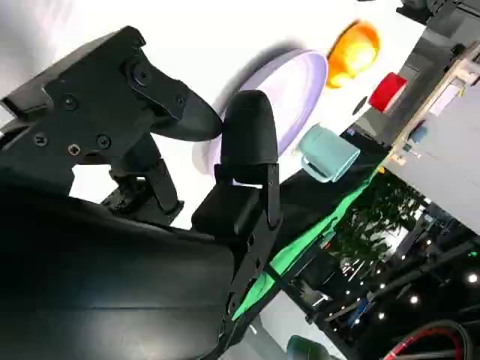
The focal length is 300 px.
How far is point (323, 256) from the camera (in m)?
3.177
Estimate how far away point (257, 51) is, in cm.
27.6
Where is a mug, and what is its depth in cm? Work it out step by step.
Position in the image: (328, 154)
Opposite edges: (311, 175), (337, 135)
Size in the image = sqrt((337 - 311)^2 + (175 - 135)^2) = 48 px
Real size ≈ 9.3 cm
Depth = focal length * real size / size in the image = 300 * 9.3 / 48 = 58.1 cm
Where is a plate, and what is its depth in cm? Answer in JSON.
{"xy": [289, 90], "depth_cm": 37.2}
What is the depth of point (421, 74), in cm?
194.5
